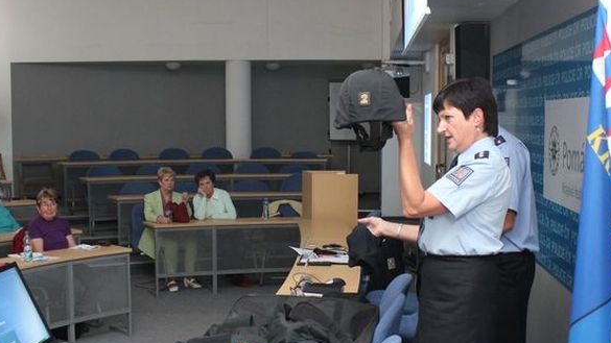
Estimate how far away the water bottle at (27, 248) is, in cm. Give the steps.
Opposite edges: (26, 230), (29, 261)
Real size ≈ 22.3 cm
Apparent size = √((29 - 26)² + (261 - 230)²) = 31 px
Focal length ≈ 860 px
Depth = focal length × real size / apparent size = 860 × 22.3 / 31 = 618.6 cm
